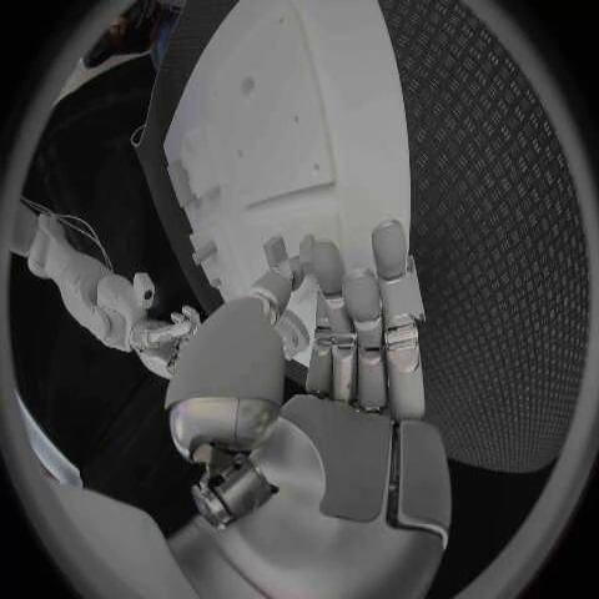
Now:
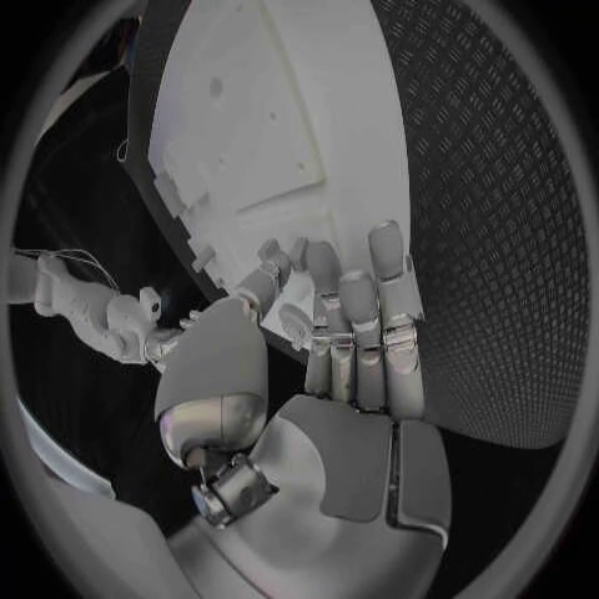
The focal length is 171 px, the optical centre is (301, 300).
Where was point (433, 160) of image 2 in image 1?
[431, 172]
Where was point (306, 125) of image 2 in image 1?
[324, 130]
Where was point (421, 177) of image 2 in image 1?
[420, 186]
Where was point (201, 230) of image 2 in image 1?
[206, 223]
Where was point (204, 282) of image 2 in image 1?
[197, 279]
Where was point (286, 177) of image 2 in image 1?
[300, 175]
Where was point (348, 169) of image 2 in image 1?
[357, 173]
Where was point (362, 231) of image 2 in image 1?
[366, 231]
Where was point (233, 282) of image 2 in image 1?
[231, 282]
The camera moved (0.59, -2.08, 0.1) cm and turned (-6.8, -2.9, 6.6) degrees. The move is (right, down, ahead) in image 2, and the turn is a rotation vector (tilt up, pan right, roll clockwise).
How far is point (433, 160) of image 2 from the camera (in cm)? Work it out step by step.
Match in image 1: (431, 172)
Lens distortion: too large to triangulate
Depth by eye ≈ 6.0 cm
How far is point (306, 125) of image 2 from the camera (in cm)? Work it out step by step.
Match in image 1: (324, 130)
Lens distortion: small
Corrected for the turn = (324, 130) rotated by (6.8, 2.9, -6.6) degrees = (313, 80)
Shift in y = 80 - 125 = -45 px
Pixels from centre = 80 - 300 = -220 px
Depth = (focal length · move down - pixels from centre · move ahead) / shift = (171 · (-2.08) - (-220) · 0.1) / (-45) = (-355.68 - (-22)) / (-45) = -333.68 / (-45) = 7.4 cm
